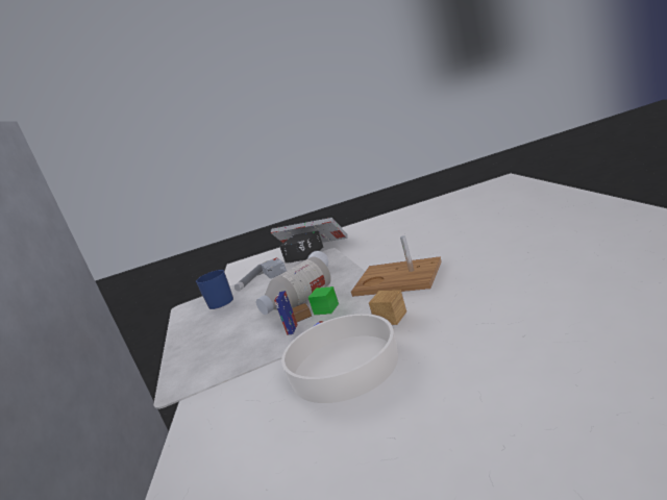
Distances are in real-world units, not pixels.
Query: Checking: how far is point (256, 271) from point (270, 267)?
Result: approx. 5.8 cm
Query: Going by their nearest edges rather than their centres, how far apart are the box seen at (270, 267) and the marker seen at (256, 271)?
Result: approx. 0.9 cm
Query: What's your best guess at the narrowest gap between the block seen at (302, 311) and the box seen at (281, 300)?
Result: approx. 0.8 cm
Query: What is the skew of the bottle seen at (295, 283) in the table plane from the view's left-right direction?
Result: approx. 44°
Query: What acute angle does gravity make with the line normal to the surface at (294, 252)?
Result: approx. 90°
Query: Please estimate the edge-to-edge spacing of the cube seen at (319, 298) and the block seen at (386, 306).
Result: approx. 9.3 cm
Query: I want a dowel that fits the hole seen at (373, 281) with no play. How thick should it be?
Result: approx. 3.7 cm
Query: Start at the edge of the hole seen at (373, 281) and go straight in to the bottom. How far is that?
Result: approx. 0.4 cm
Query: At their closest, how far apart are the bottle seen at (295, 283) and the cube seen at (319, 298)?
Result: approx. 2.7 cm
